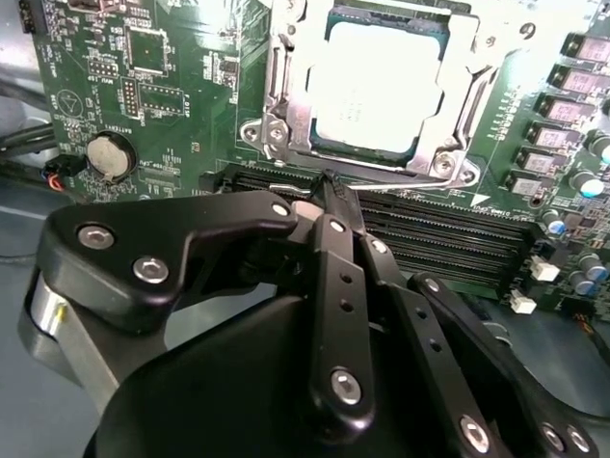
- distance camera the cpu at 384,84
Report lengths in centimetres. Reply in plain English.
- The depth is 14.1cm.
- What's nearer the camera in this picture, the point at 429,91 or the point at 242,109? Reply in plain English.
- Closer: the point at 429,91
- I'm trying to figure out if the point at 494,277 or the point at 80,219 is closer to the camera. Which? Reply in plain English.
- Looks like the point at 80,219.
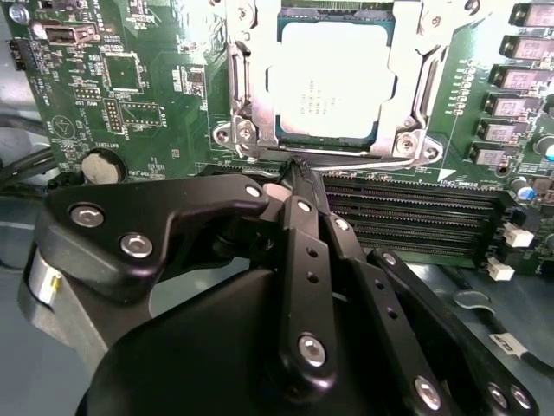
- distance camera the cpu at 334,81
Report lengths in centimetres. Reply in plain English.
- The depth is 13.5cm.
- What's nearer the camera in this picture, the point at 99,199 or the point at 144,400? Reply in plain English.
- Closer: the point at 144,400
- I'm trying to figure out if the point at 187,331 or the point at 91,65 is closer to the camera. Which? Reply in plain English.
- Looks like the point at 187,331.
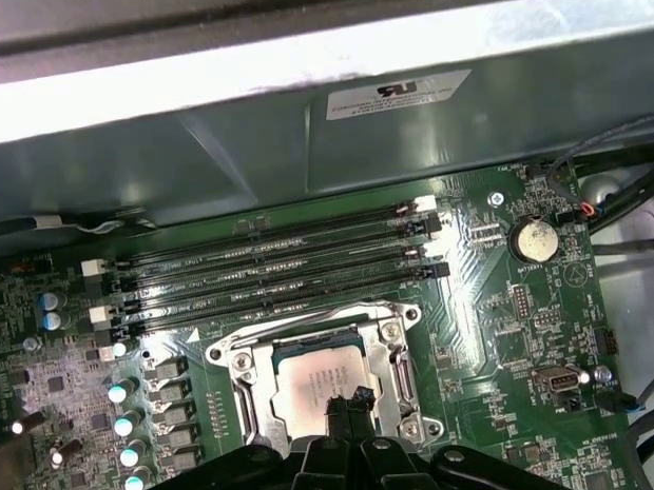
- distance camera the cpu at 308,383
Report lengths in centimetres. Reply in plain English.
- The depth is 19.1cm.
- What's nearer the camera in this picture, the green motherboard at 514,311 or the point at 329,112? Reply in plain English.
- Closer: the point at 329,112
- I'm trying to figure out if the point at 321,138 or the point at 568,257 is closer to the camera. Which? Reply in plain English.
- Looks like the point at 321,138.
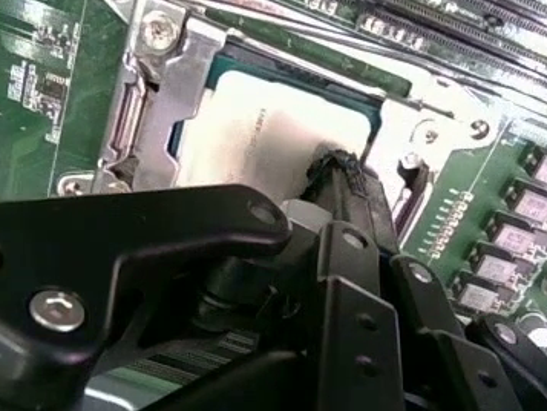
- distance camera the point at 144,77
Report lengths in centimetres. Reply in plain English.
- The depth is 15.2cm.
